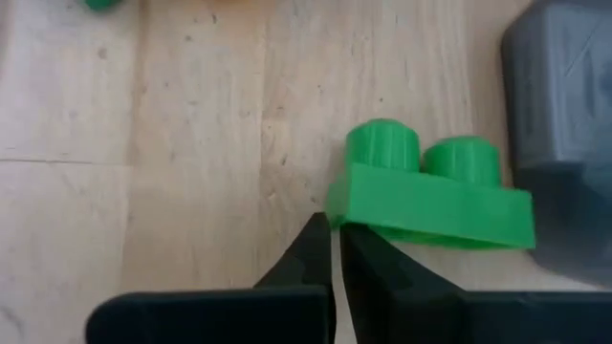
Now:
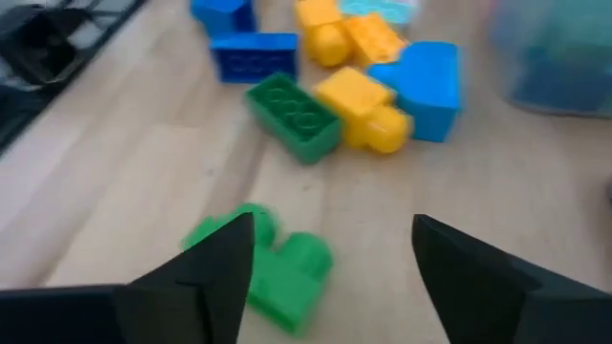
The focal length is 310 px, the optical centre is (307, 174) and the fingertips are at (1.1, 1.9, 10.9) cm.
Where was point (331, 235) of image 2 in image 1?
[148, 127]
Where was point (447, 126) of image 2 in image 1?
out of view
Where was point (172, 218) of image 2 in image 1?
out of view
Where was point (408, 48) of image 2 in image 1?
out of view
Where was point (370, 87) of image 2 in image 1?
out of view
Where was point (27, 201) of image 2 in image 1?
out of view
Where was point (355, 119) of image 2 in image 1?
out of view
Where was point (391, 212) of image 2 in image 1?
[237, 84]
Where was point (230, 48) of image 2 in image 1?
out of view
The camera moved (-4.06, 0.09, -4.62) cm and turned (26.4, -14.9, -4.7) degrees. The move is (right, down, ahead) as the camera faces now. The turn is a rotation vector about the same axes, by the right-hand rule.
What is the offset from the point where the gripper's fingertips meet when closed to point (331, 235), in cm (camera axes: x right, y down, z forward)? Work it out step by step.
Same point in image 1: (148, 127)
Lens distortion: small
Corrected for the turn = (148, 127) rotated by (-26.4, 14.9, 4.7) degrees = (236, 262)
Shift in x = 236 - 331 = -95 px
Pixels from centre = 236 - 307 = -71 px
Depth = (focal length * move right - pixels from centre * move ahead) / shift = (310 * (-4.06) - (-71) * (-4.62)) / (-95) = (-1258.6 - 328.02) / (-95) = -1586.62 / (-95) = 16.7 cm
Right of the camera = (x - centre x) * depth / focal length = (331 - 307) * 16.7 / 310 = 1.3 cm
Down from the camera = (y - centre y) * depth / focal length = (235 - 174) * 16.7 / 310 = 3.3 cm
Offset = (right, down, depth) - fingertips = (1.3, 3.3, 16.7) - (1.1, 1.9, 10.9) = (0.2, 1.4, 5.8) cm
Between the fingers? no
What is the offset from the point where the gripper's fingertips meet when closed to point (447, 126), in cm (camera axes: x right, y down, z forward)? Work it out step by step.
Same point in image 1: out of view, so can't triangulate
Depth ~ 18.5 cm
Right of the camera = (x - centre x) * depth / focal length = (447 - 307) * 18.5 / 310 = 8.4 cm
Down from the camera = (y - centre y) * depth / focal length = (126 - 174) * 18.5 / 310 = -2.9 cm
Offset = (right, down, depth) - fingertips = (8.4, -2.9, 18.5) - (1.1, 1.9, 10.9) = (7.3, -4.8, 7.6) cm
Between the fingers? no
